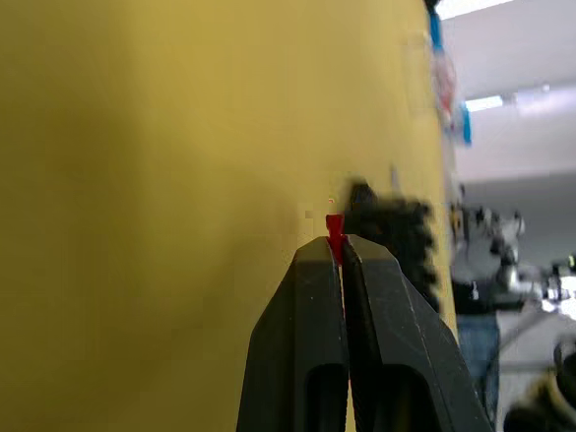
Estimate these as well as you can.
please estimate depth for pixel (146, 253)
3.0 inches.
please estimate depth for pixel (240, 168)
4.1 inches.
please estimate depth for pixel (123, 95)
2.9 inches.
